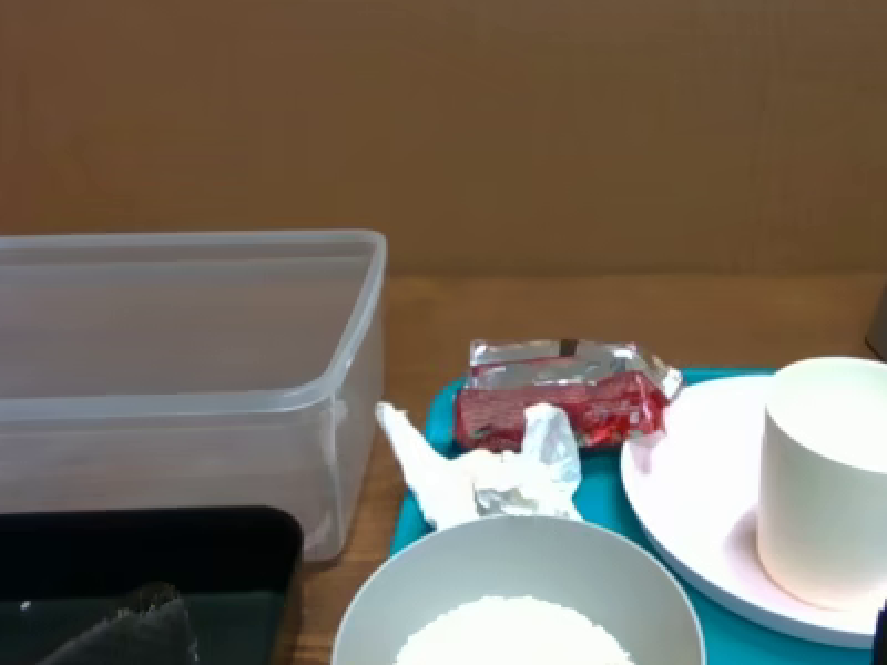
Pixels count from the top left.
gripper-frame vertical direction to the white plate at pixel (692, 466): down
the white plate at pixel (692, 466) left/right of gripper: right
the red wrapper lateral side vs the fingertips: right
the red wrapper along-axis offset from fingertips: 0.258 m
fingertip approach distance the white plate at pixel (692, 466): 0.244 m
